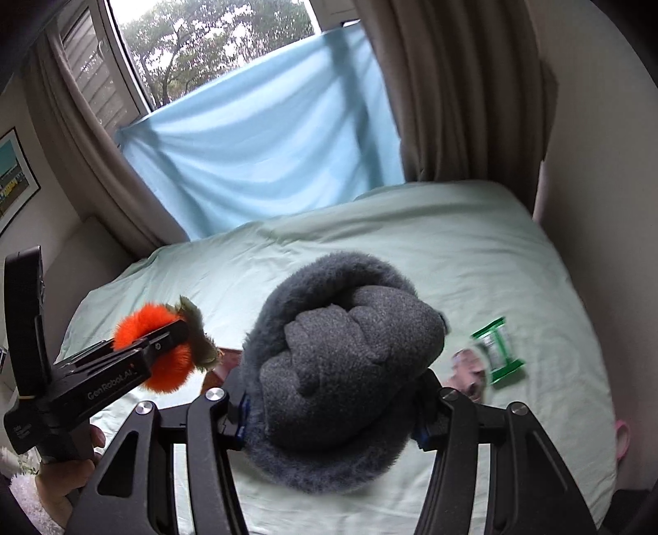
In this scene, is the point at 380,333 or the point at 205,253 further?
the point at 205,253

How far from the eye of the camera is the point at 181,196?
1.069 m

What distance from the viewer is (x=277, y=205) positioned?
3.576 feet

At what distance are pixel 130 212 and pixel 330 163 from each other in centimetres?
93.2

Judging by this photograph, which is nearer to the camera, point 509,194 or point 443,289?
point 443,289

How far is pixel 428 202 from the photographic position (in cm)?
65.7

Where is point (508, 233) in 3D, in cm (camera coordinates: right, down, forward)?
(47.2, -12.2, 53.4)

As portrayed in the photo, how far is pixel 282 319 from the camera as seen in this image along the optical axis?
81mm

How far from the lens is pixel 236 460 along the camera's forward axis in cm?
38.9

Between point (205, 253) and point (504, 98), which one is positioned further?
point (205, 253)

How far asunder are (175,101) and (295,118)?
54.9 centimetres

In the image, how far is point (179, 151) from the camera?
88.9 cm

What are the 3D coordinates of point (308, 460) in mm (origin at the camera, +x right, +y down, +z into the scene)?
(-6, 57, 65)

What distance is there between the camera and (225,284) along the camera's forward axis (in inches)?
29.51

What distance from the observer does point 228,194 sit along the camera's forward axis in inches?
41.75

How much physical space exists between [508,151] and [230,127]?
3.440ft

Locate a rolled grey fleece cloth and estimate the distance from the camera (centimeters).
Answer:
[341,371], 6.2 centimeters

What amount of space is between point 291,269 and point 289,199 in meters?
0.494
